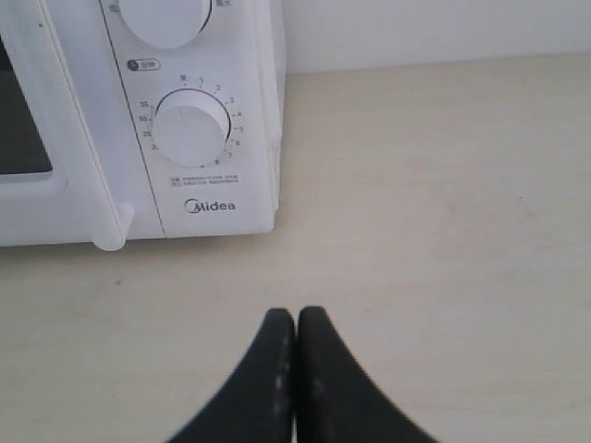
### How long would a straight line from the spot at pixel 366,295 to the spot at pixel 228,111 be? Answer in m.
0.149 m.

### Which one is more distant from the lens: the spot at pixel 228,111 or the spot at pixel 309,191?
The spot at pixel 309,191.

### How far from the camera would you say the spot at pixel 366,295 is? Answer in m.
0.353 m.

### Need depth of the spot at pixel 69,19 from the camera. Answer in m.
0.293 m.

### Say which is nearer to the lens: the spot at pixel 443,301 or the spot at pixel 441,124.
The spot at pixel 443,301.

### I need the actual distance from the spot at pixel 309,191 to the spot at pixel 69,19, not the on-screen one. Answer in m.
0.228 m.

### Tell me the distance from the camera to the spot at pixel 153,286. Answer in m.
0.379 m.

